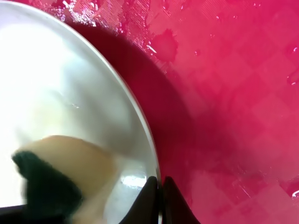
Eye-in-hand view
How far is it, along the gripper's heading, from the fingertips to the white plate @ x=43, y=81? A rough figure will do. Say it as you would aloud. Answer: Four centimetres
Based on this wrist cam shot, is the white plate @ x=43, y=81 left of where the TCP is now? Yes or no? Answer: Yes
